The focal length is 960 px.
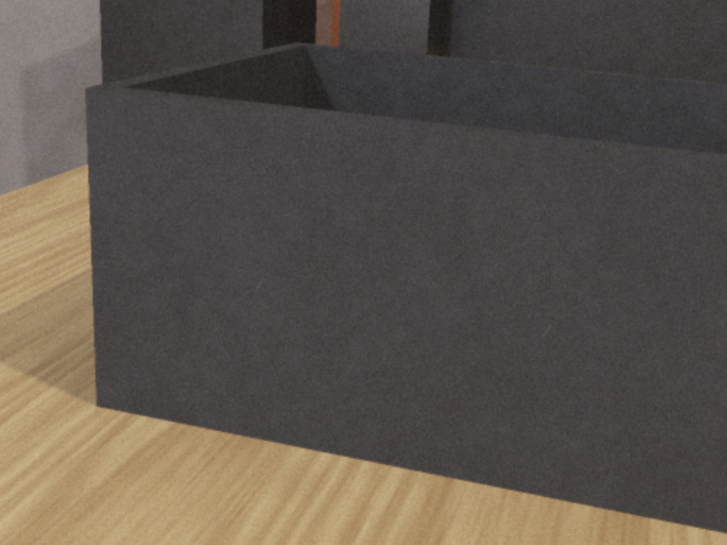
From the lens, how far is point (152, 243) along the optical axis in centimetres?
48.6

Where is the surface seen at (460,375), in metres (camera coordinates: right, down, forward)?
(0.045, 0.048, 0.453)

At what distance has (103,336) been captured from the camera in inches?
20.18

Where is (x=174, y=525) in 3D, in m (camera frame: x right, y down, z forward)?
(-0.081, 0.109, 0.430)

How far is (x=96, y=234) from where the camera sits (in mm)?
495

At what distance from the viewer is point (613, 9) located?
1943 millimetres

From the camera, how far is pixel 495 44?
2.04 meters

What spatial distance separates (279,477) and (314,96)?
0.32 metres

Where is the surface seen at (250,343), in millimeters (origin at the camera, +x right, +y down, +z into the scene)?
(-55, 35, 485)

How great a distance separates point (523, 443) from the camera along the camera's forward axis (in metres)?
0.45

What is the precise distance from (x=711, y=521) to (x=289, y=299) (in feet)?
0.72

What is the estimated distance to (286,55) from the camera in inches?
26.04

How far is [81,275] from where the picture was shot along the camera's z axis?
2.343 ft

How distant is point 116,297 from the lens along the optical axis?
0.50 metres
